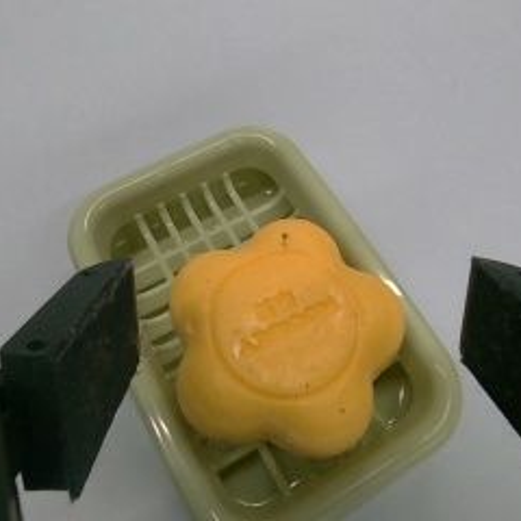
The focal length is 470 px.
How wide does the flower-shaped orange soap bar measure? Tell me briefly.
roughly 58 mm
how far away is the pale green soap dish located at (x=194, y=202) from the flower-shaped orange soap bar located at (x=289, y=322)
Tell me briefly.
approx 77 mm
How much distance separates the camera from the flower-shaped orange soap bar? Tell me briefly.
112 mm from the camera.
